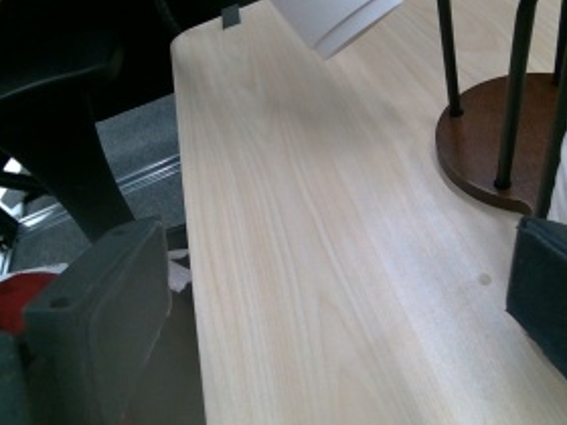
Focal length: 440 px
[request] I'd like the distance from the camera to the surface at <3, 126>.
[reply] It's 398 mm away.
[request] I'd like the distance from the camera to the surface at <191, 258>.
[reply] It's 282 mm away.
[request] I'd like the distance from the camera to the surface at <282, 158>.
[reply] It's 314 mm away.
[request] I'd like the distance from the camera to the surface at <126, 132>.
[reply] It's 1650 mm away.
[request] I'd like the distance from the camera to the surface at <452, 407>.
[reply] It's 183 mm away.
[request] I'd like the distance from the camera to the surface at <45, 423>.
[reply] It's 69 mm away.
